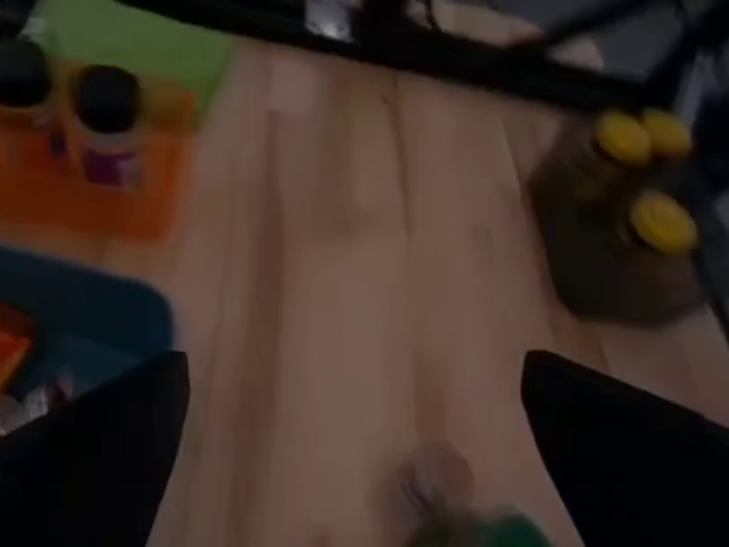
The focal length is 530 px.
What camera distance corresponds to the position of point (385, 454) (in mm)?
387

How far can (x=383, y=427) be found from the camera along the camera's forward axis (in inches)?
15.65

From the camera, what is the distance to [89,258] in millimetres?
397

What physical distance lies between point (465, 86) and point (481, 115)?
53 millimetres

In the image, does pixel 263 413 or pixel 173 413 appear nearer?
pixel 173 413

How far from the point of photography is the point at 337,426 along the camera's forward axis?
38.7 cm

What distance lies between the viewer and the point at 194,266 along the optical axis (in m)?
0.42

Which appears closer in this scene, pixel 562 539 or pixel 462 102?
pixel 562 539

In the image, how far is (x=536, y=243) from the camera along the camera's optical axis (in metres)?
0.56

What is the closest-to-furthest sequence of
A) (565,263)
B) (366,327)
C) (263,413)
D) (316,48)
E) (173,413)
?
(173,413)
(263,413)
(366,327)
(565,263)
(316,48)

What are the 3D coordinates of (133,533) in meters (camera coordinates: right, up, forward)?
(-0.035, -0.039, 0.076)

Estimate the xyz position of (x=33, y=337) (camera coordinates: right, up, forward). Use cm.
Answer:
(-22.1, -4.3, 33.4)

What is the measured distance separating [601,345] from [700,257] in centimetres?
11.2

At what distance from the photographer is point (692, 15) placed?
0.65 meters

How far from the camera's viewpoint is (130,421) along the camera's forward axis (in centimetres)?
7.4

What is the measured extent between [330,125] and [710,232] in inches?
14.65

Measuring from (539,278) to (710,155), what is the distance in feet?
1.51

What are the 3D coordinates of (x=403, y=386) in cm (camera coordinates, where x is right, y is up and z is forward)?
(3.0, -8.9, 42.2)

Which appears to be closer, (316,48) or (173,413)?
(173,413)

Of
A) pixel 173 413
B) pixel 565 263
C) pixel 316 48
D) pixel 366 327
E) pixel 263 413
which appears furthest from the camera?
pixel 316 48

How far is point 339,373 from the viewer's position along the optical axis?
41.1 centimetres

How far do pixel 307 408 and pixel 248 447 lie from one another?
5.2cm

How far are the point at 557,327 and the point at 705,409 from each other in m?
0.15
